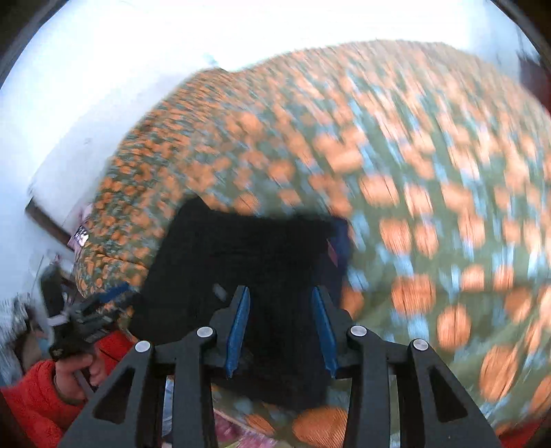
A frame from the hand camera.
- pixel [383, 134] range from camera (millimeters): 302
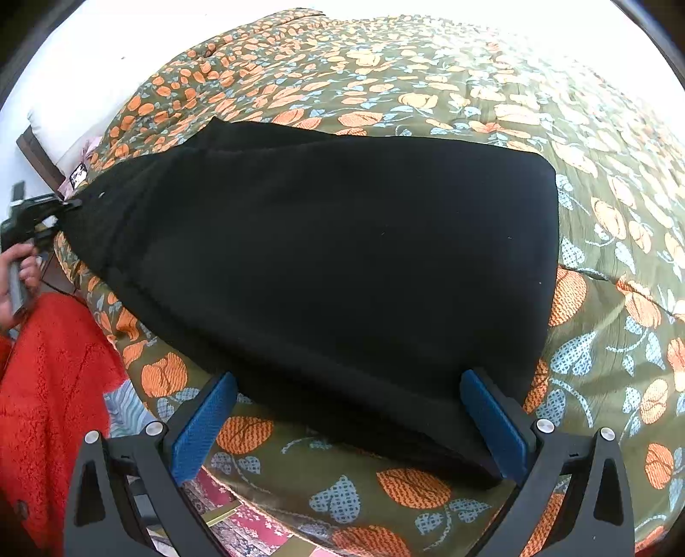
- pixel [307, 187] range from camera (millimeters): 146
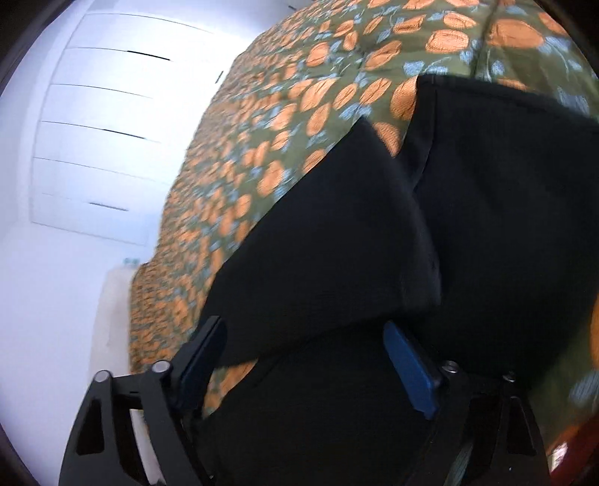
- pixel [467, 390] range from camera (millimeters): 46
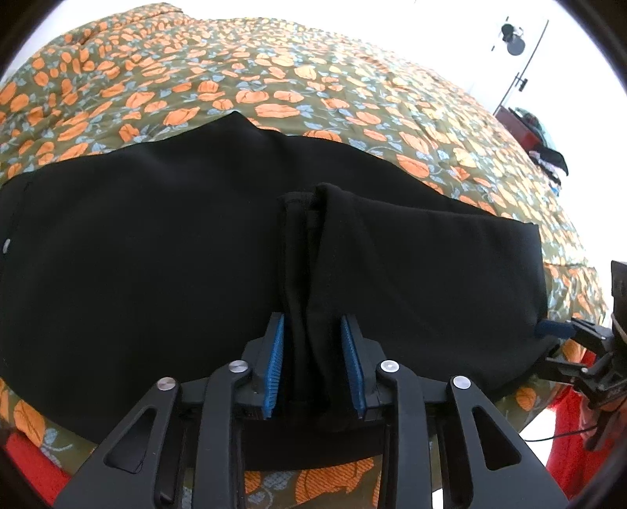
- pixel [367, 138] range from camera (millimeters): 260
